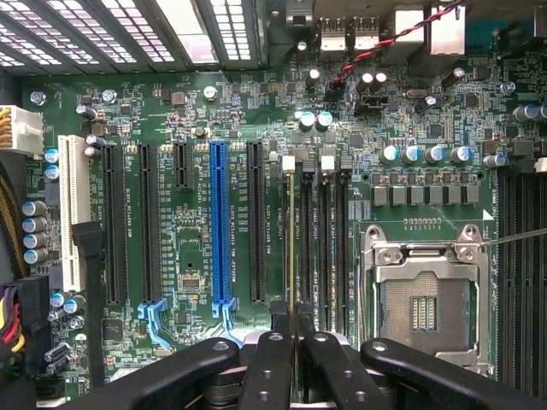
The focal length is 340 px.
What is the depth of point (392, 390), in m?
0.095
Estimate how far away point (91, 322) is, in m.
0.188
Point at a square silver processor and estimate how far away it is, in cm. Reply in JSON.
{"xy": [428, 288], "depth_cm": 19.2}
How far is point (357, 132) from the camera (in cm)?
19.4
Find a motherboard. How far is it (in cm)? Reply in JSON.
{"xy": [242, 191], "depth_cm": 19.5}
